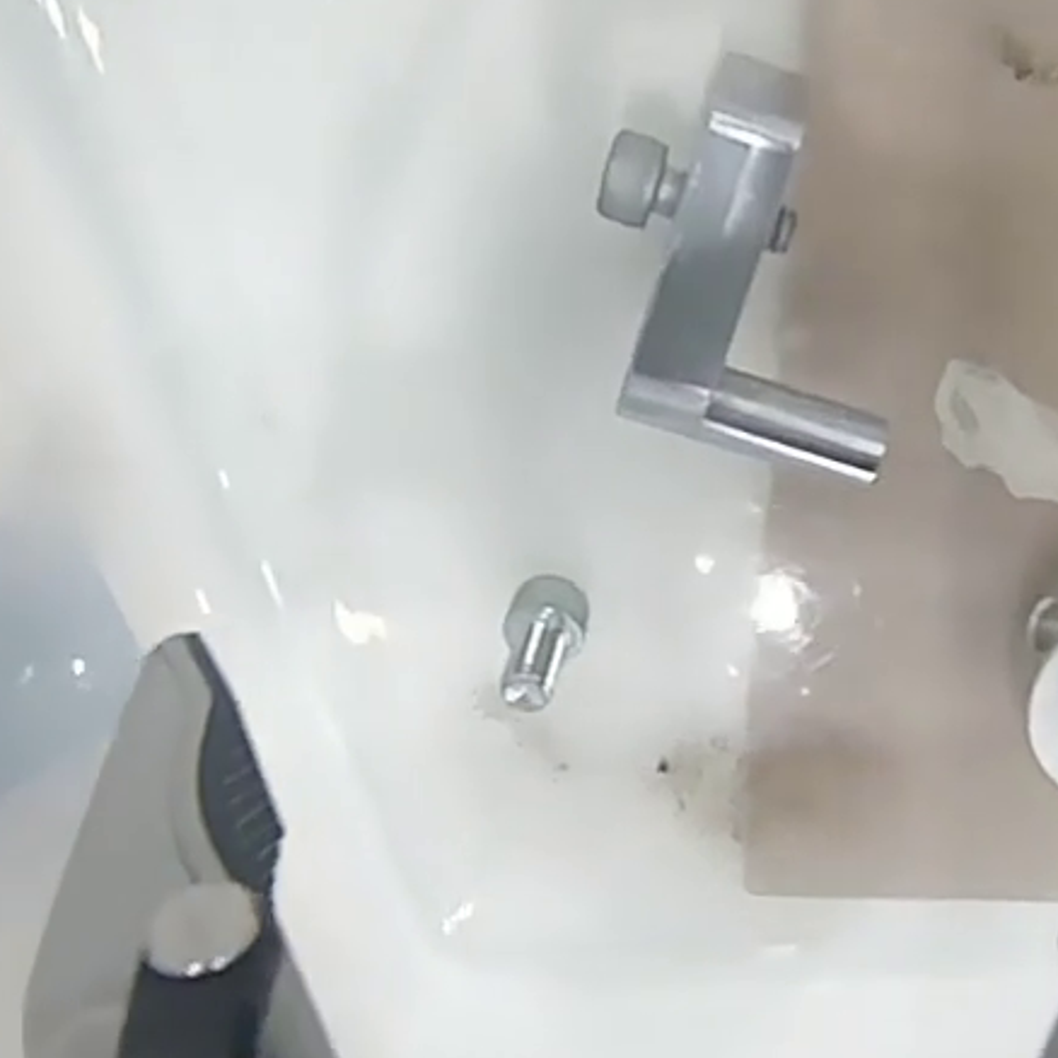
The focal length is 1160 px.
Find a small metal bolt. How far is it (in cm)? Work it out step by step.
Location: (551, 612)
Edge pixels: (540, 708), (550, 575)
Size in pixels = √((550 - 540)² + (708 - 575)²) = 133 px
Actual size ≈ 2.0 cm
Distance from the camera = focal length × actual size / size in pixels = 1160 × 2.0 / 133 = 17.4 cm
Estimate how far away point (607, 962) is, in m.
0.232
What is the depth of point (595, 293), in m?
0.149
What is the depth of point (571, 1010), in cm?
24.3
